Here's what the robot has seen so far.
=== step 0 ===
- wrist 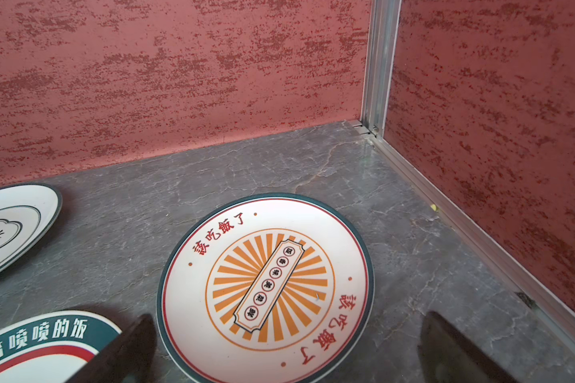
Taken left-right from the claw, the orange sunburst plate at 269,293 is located 0.01 meters left.
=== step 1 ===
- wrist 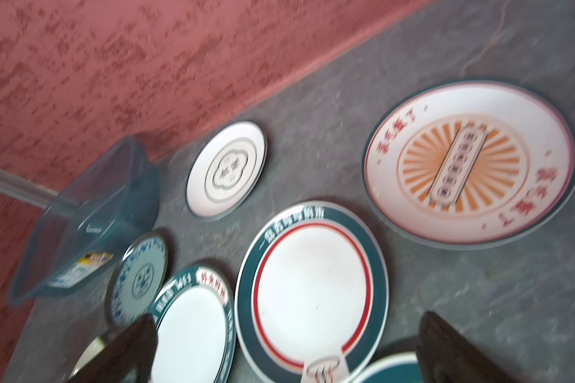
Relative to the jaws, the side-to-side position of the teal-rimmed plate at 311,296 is 0.03 meters right.
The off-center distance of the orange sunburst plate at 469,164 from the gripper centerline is 0.19 meters right.
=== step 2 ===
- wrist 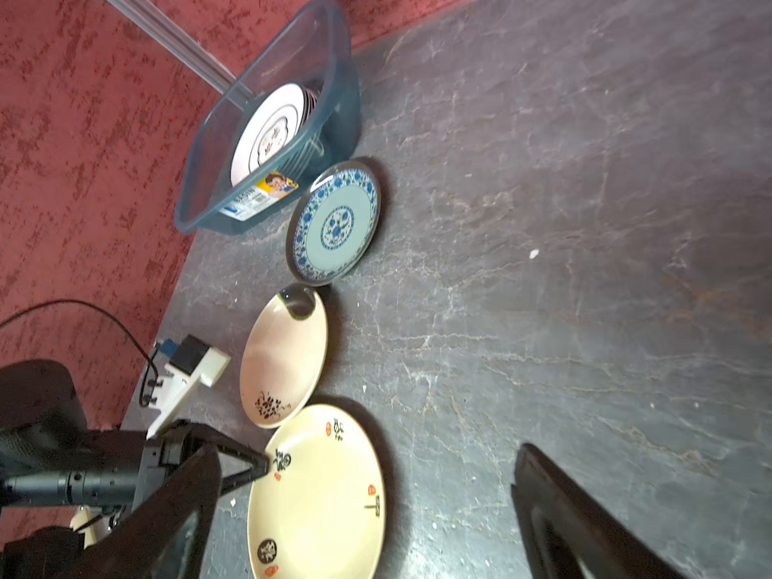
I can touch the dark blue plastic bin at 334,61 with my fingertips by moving 0.02 meters left, 0.13 meters up and 0.36 meters forward.
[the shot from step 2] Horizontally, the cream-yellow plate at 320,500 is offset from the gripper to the left.
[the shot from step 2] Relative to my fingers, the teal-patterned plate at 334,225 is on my left.
